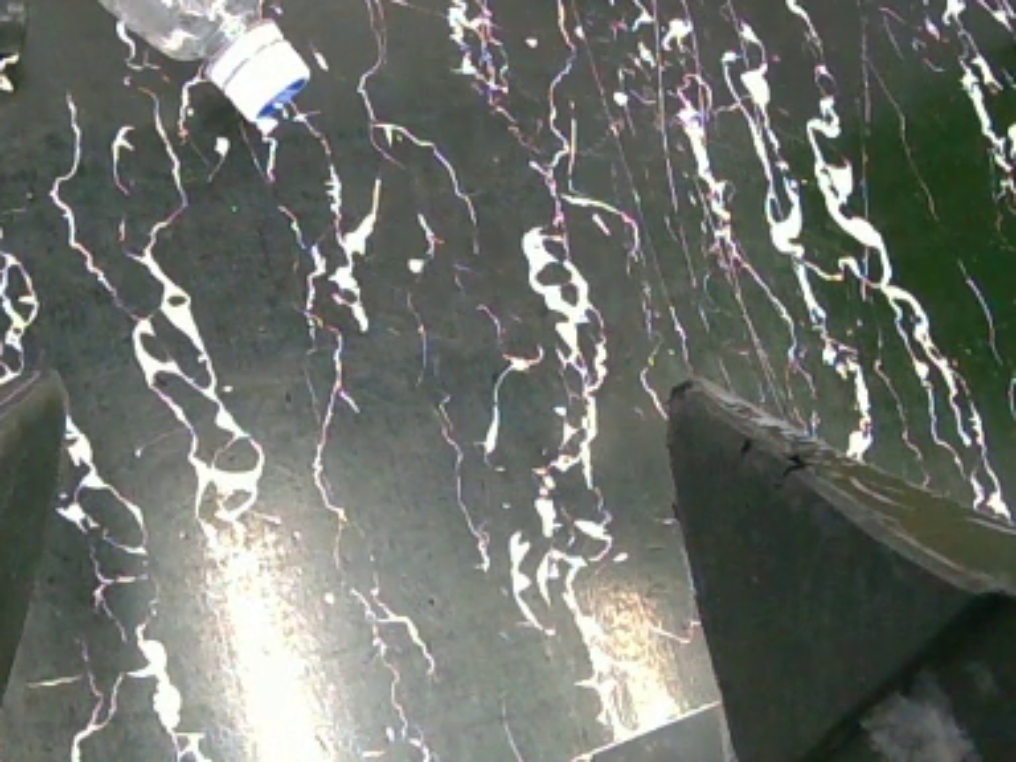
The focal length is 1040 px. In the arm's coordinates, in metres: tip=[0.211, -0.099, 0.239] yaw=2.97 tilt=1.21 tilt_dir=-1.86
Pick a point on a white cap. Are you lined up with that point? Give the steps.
White cap: at (260, 70)
Spot straight below the gripper: (159, 522)
Offset right in the picture ≈ 0.018 m
Offset up in the picture ≈ 0.156 m
Picture right, in the arm's axes = (cos(yaw), sin(yaw)) = (cos(2.97), sin(2.97)) = (-0.985, 0.171)
Picture up, in the arm's axes = (-sin(yaw), cos(yaw)) = (-0.171, -0.985)
Move = offset right × picture right + offset up × picture up = 0.018 × (-0.985, 0.171) + 0.156 × (-0.171, -0.985) = (-0.044, -0.151) m
Goal = tip + move = (0.211, -0.099) + (-0.044, -0.151) = (0.167, -0.250) m
Distance to move = √((-0.044)² + (-0.151)²) = 0.157 m
Lined up (within 0.02 m)? 0.157 ≥ 0.02, so no
